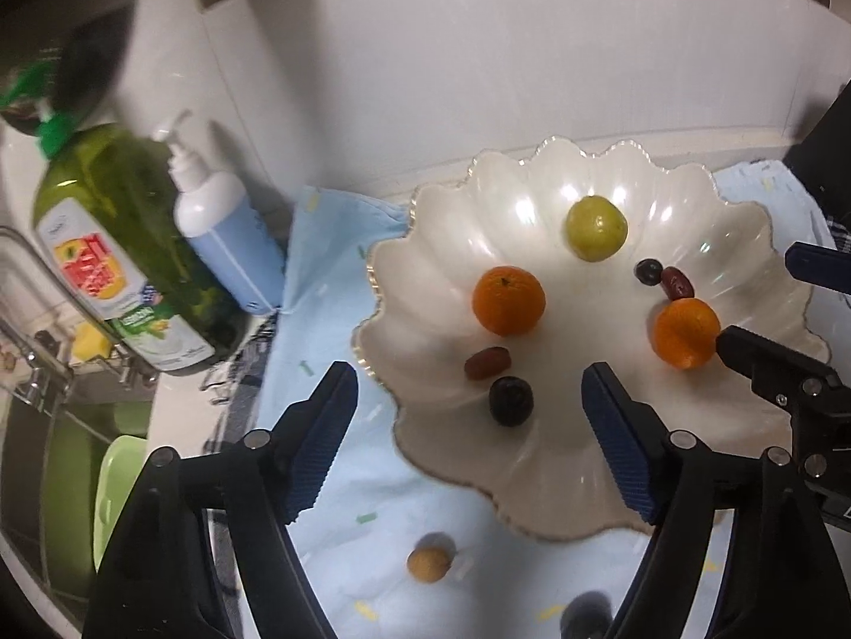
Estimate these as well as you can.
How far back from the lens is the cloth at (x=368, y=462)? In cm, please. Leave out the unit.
19.5
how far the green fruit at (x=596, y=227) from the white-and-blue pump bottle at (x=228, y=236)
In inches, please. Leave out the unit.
10.3
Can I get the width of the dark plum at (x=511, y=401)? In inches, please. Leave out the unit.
1.0
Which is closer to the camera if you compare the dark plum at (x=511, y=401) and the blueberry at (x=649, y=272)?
dark plum
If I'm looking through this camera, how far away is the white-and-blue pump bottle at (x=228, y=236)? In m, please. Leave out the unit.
0.217
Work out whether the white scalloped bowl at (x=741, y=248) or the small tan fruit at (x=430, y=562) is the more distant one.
white scalloped bowl
